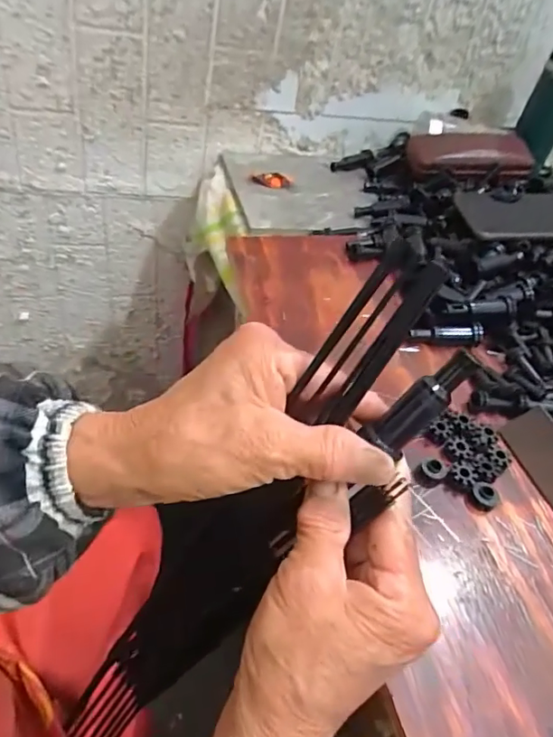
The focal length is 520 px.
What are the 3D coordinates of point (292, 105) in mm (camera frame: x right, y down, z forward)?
(22, -359, 707)

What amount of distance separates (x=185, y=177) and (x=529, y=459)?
1.924 feet

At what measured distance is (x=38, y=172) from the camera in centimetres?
68.8

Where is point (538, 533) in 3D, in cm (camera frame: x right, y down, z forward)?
(18.0, 11.3, 35.5)

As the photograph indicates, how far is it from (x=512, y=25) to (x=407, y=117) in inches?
6.58

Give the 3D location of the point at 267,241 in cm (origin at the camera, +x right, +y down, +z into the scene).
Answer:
(-0.9, -13.6, 55.6)

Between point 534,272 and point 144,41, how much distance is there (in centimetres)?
51.5

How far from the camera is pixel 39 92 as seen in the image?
62.1 centimetres

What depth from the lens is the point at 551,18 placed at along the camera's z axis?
0.70m

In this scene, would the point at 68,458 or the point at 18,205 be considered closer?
the point at 68,458

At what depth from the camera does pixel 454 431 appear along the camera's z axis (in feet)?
1.29

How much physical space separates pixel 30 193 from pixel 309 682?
710mm

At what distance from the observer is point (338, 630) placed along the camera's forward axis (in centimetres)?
20.8

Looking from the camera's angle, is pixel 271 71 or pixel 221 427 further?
pixel 271 71

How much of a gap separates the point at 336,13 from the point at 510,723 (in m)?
0.71

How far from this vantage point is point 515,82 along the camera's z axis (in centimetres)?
74.7

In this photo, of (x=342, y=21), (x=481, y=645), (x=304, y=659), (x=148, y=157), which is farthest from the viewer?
(x=148, y=157)

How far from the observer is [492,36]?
69.0 centimetres

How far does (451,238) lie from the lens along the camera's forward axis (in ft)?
1.87

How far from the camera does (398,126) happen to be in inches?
29.73

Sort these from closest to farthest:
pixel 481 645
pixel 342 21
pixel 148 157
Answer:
pixel 481 645 < pixel 342 21 < pixel 148 157

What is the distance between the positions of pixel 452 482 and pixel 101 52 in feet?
1.99

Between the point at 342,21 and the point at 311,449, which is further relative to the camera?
the point at 342,21
